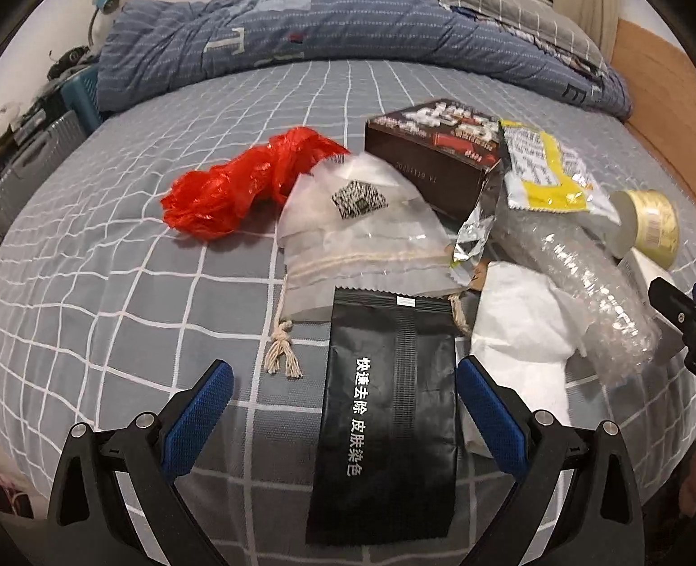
How far from the camera would you say the spot at column 378, row 273 is? -> 13.8 cm.
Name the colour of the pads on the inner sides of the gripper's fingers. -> The pads are blue.
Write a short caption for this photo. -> A two-fingered gripper reaches towards assorted wrappers, bags and a box on a checked bed cover.
please estimate depth for the yellow wrapper @ column 541, row 171 -> 13.8 cm.
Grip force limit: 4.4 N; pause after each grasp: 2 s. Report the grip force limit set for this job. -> The grip force limit is 4.4 N.
camera to the spot at column 198, row 358 longer than camera to the dark brown box @ column 436, row 144? True or false? -> False.
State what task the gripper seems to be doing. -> The gripper seems to be picking up or sorting assorted packaging and litter lying on a bed.
